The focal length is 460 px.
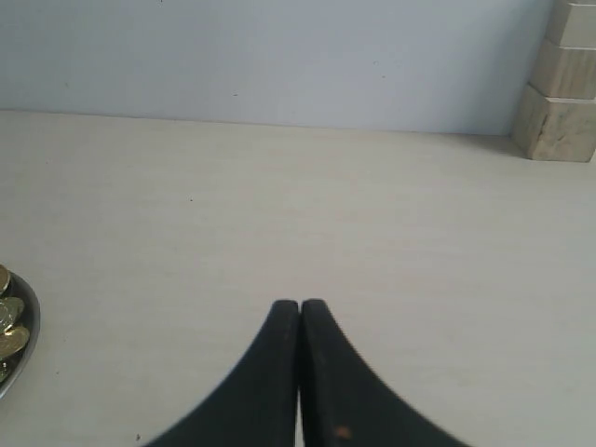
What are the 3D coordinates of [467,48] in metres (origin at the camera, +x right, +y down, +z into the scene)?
(0.209, -0.192, 0.568)

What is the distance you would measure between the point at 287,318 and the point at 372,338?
0.251 meters

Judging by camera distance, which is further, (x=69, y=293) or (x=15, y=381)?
(x=69, y=293)

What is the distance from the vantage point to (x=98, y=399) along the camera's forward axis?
29.1cm

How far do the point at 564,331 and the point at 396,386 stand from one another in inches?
5.70

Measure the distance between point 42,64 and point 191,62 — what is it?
0.673 feet

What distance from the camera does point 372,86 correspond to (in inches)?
23.76

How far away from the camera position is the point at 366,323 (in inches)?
13.73

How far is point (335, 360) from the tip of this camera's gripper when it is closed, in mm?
35

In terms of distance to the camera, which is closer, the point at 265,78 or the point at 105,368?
the point at 105,368

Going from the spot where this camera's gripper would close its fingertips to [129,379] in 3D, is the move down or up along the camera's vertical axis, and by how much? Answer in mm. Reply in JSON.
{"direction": "down", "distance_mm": 80}

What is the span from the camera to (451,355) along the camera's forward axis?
326 mm

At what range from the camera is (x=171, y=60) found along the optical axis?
1.985 feet

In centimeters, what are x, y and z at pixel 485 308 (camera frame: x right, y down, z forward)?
(14.9, 8.2, 36.5)

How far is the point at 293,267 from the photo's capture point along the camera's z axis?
0.399m

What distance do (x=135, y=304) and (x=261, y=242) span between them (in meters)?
0.123

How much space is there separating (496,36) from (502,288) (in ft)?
1.078

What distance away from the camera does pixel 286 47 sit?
58.2cm

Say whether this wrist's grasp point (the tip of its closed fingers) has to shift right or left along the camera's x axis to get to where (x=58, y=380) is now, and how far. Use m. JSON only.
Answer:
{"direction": "left", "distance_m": 0.156}

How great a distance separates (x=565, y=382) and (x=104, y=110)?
2.044 feet

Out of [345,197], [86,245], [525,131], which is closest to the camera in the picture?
[86,245]

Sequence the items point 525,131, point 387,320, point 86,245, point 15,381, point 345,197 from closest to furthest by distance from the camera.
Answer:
1. point 15,381
2. point 387,320
3. point 86,245
4. point 345,197
5. point 525,131

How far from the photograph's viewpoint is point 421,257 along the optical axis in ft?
1.365

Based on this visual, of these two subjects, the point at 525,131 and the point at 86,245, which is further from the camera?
the point at 525,131

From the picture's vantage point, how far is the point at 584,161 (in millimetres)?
575

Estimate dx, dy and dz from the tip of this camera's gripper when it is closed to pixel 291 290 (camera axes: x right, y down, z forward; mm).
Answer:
(-6, 36, 256)

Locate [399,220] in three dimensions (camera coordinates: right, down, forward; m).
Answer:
(0.103, 0.015, 0.464)
